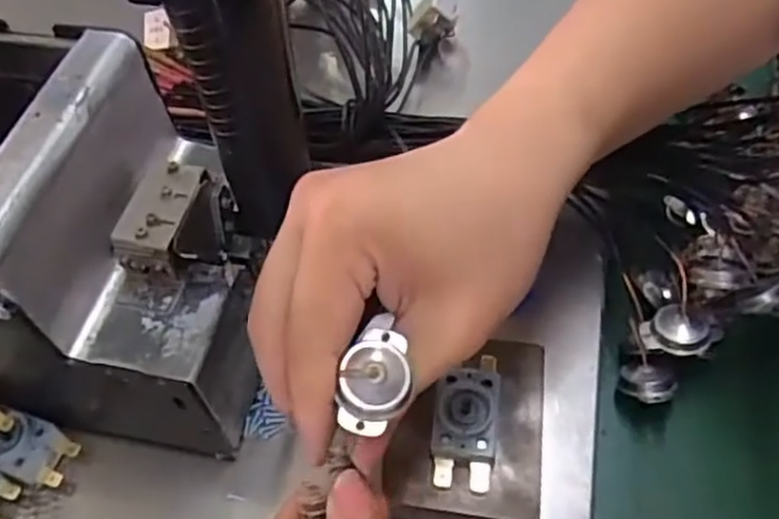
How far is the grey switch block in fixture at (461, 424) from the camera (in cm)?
29.9
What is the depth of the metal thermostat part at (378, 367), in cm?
23.9
